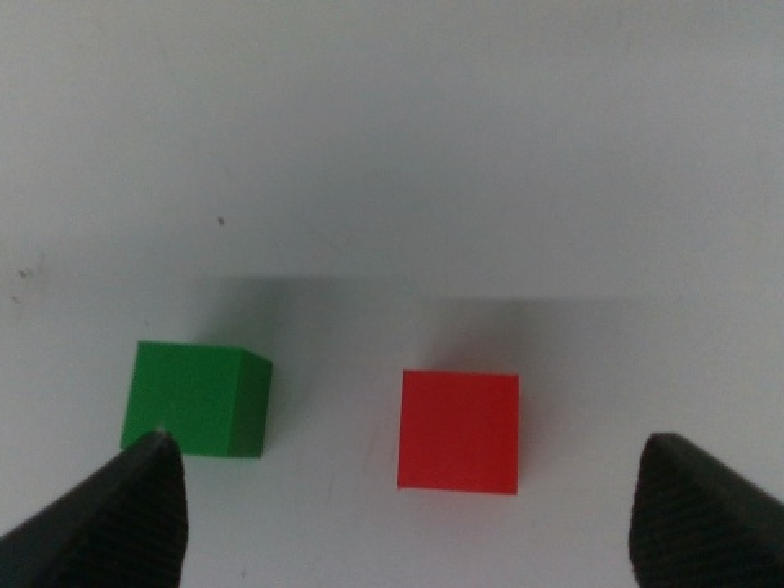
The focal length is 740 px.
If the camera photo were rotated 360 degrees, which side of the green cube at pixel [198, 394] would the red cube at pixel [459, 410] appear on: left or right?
Right
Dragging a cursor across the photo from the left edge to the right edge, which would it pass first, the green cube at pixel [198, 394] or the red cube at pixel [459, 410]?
The green cube
